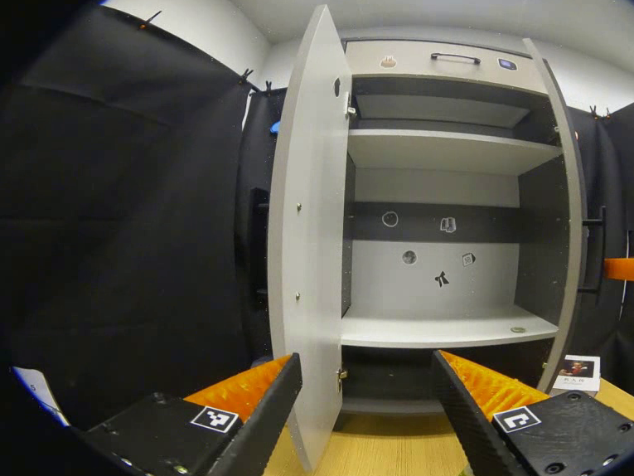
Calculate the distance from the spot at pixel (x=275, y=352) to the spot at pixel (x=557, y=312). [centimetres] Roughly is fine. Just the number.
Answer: 55
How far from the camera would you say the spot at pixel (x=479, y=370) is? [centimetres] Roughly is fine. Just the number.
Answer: 10
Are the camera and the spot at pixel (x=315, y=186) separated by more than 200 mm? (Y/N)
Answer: Y.
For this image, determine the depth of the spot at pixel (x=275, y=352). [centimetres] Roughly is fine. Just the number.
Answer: 22
